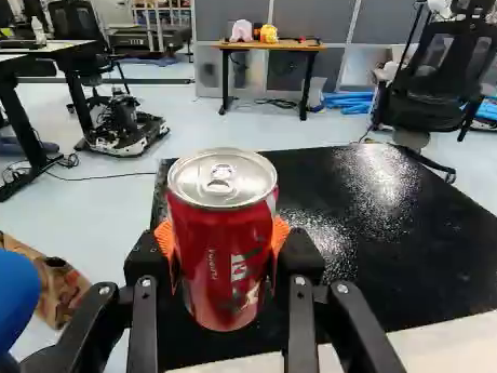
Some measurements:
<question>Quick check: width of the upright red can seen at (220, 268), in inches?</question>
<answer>1.9 inches</answer>
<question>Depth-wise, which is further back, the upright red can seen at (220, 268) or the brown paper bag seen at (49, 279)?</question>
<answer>the brown paper bag</answer>
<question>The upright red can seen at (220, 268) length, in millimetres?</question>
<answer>114 millimetres</answer>
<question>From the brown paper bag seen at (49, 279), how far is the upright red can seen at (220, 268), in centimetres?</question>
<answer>100.5 centimetres</answer>
